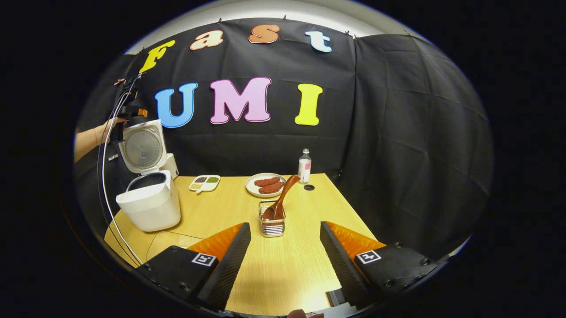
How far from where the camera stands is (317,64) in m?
0.691

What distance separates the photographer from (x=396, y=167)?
599 mm

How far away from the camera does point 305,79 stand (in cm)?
72.2

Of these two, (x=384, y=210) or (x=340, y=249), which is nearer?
(x=340, y=249)

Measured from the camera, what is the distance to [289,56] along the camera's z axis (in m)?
0.644

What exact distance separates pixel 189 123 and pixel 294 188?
753 millimetres

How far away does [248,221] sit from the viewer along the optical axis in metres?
0.455

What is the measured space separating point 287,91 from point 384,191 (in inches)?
34.87

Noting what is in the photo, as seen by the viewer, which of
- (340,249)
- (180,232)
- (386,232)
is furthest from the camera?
(386,232)

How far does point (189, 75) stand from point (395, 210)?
5.096 ft

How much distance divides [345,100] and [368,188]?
0.687 metres

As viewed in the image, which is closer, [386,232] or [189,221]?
[189,221]

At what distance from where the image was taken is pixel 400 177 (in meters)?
0.573

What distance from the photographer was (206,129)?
0.737 m

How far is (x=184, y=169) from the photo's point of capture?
80.1cm

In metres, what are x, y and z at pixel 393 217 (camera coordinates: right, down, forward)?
(0.649, 0.366, 0.587)

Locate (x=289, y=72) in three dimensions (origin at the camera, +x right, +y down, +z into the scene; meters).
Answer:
(0.035, -0.613, 0.689)
